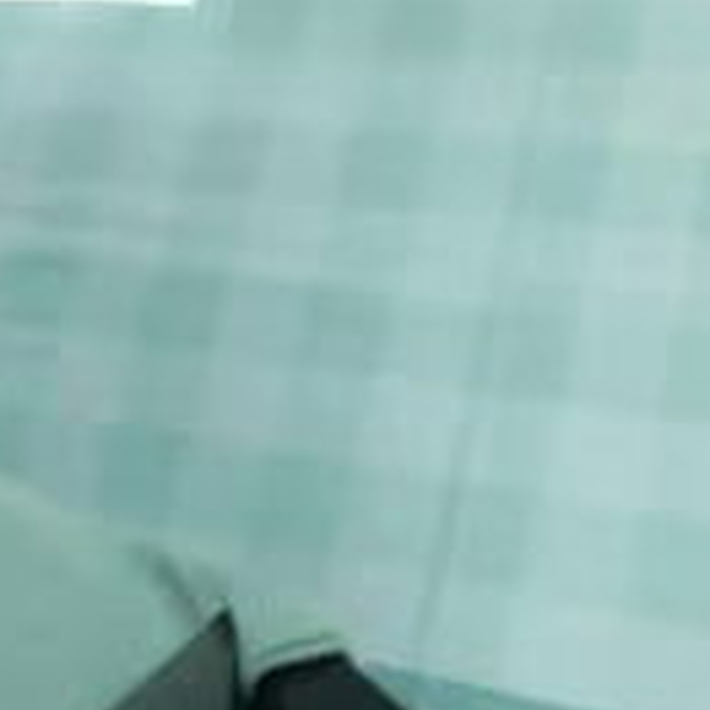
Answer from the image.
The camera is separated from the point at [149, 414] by 0.555 meters.
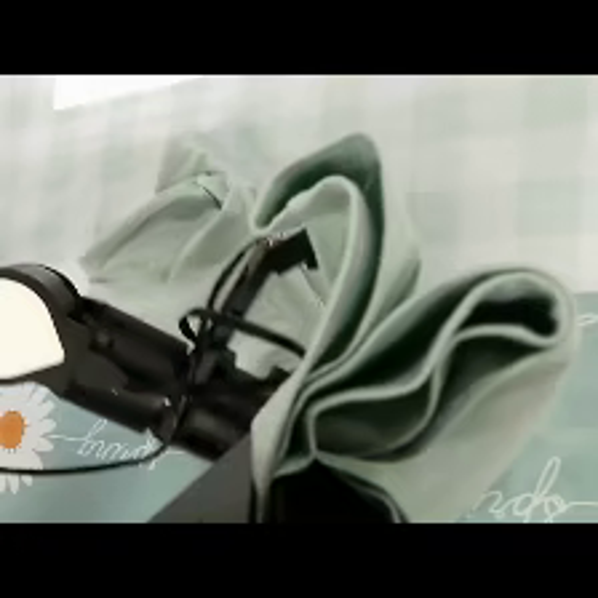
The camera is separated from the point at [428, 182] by 0.457 meters.
